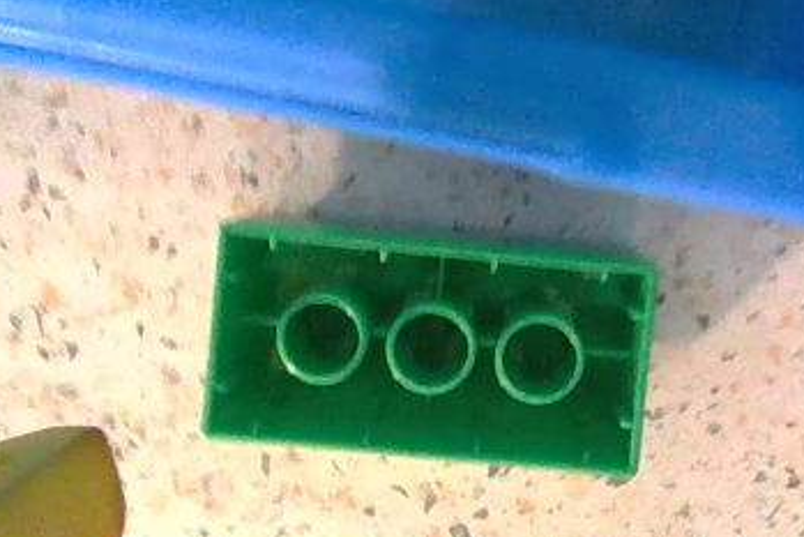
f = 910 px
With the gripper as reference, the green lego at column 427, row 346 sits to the left.
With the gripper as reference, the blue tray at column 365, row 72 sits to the left.
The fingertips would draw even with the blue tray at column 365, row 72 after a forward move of 0.023 meters.
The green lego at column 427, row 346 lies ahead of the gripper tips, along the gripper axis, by 0.041 meters.
